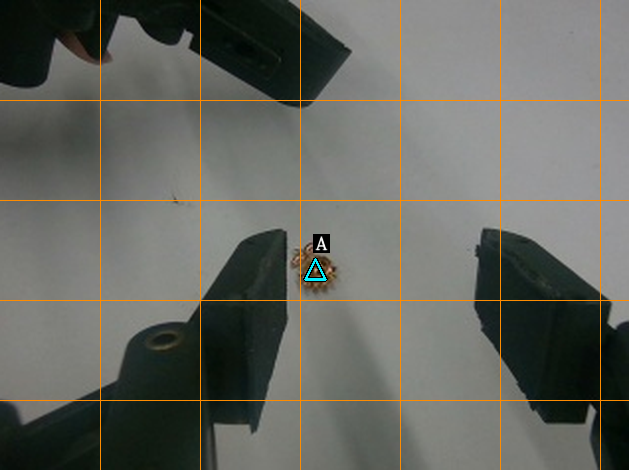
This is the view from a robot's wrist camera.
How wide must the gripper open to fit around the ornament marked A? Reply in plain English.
About 1.4 cm.
